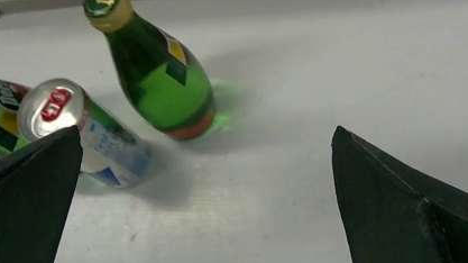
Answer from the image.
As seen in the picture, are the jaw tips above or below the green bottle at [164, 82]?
below
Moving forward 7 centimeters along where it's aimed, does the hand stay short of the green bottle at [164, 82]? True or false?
true
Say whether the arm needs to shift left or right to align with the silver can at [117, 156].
left
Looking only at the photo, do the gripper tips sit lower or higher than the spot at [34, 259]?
higher
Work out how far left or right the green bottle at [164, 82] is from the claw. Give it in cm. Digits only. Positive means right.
-3.8
